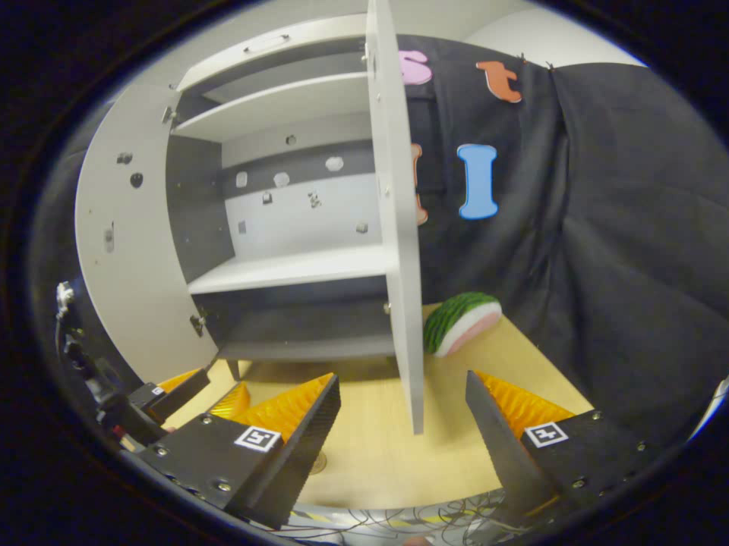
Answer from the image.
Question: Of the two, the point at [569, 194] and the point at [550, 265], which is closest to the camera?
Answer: The point at [569, 194]

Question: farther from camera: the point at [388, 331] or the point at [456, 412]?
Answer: The point at [388, 331]

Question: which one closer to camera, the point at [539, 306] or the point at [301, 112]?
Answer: The point at [301, 112]

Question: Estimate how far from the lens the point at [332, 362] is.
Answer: 68.7 cm

